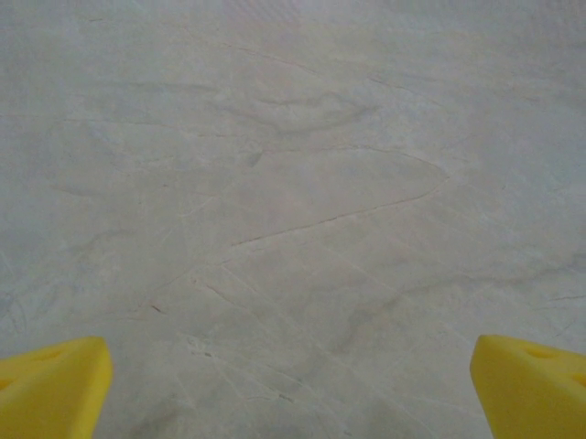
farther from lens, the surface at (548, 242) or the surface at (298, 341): The surface at (548, 242).
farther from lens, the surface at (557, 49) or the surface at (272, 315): The surface at (557, 49).
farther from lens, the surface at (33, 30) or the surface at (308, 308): The surface at (33, 30).
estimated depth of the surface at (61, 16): 25.7 centimeters.
